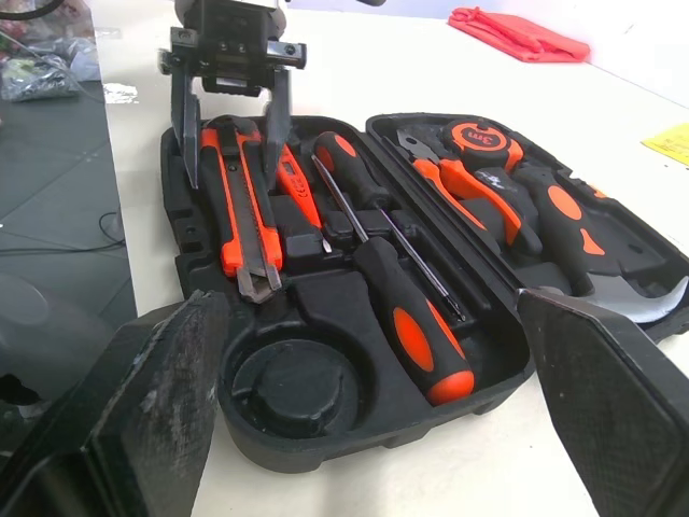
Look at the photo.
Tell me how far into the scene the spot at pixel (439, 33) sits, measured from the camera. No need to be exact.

75 cm.

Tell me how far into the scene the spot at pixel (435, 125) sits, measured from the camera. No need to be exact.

37 cm.

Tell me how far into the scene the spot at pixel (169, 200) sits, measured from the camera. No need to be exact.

23 cm.

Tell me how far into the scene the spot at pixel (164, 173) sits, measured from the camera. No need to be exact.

24 cm.

